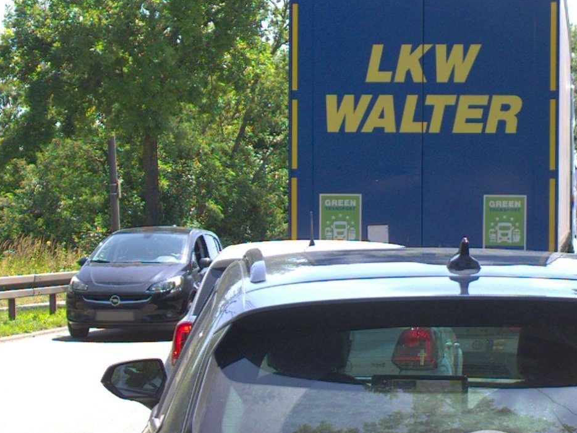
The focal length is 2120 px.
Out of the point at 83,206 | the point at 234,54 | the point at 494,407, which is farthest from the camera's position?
the point at 83,206

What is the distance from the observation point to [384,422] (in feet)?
13.5

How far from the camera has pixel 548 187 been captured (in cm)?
1976

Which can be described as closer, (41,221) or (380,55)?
(380,55)

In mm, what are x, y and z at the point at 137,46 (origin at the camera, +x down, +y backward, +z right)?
(-3068, -38435, -2734)

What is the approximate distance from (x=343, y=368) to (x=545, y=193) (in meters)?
15.6

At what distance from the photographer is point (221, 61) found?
4112 centimetres

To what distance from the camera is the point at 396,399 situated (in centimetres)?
421

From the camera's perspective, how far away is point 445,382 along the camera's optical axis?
423cm

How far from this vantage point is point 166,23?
1513 inches

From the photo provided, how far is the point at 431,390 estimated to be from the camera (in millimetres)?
4183

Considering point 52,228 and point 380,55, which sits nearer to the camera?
point 380,55

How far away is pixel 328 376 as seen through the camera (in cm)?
433

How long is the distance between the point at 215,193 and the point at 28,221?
5.34m

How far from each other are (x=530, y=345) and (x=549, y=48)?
51.5ft

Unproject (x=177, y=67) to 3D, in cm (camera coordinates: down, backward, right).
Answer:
(-277, -3971, -208)

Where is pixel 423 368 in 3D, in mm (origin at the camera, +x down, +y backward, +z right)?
(310, -4355, 278)

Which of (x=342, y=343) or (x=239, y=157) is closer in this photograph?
(x=342, y=343)

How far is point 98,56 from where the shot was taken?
37986 millimetres

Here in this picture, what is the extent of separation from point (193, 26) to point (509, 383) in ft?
118

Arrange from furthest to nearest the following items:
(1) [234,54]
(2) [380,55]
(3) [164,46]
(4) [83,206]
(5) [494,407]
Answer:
(4) [83,206], (1) [234,54], (3) [164,46], (2) [380,55], (5) [494,407]

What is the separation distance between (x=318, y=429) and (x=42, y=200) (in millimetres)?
52122

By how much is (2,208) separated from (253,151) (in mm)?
8223
